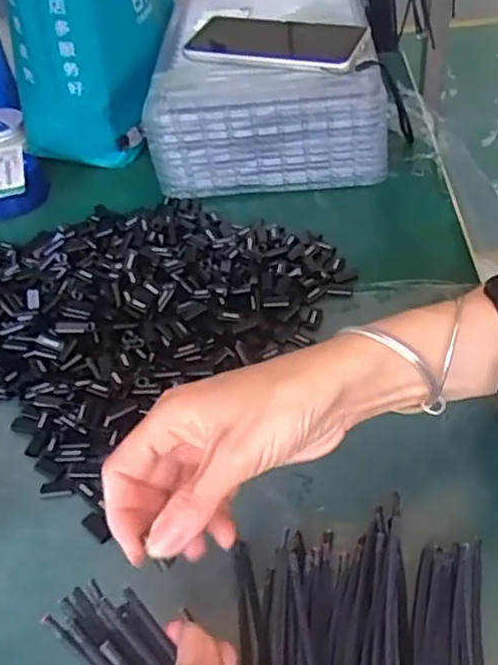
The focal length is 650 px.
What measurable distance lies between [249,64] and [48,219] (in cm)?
25.2

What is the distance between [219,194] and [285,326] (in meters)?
0.195

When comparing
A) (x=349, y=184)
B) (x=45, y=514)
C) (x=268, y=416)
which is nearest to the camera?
(x=268, y=416)

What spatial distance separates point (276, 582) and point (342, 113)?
397 millimetres

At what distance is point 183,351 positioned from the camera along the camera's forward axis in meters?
0.460

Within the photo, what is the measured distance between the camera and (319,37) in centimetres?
62.8

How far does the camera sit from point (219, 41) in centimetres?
70.7

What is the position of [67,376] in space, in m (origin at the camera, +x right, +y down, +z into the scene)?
(-0.121, 0.030, 0.464)

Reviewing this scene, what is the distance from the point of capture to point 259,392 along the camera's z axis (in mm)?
308

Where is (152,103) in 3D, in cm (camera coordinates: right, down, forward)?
(-7.8, -19.5, 56.7)

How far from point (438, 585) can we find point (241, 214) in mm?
373

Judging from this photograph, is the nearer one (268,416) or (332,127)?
(268,416)

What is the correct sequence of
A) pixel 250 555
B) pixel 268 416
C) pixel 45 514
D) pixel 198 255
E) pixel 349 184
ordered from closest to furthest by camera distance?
pixel 268 416 → pixel 250 555 → pixel 45 514 → pixel 198 255 → pixel 349 184

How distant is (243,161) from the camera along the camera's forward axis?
1.947ft

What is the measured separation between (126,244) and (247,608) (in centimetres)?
30.8

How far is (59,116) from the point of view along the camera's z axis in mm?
649

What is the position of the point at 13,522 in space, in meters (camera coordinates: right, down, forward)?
(-0.136, 0.113, 0.405)

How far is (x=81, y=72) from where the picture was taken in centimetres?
61.0

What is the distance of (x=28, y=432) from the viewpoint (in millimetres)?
448

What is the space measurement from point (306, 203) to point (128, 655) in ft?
1.402

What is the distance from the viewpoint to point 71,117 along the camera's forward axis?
0.646 meters

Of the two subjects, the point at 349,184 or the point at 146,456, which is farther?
the point at 349,184
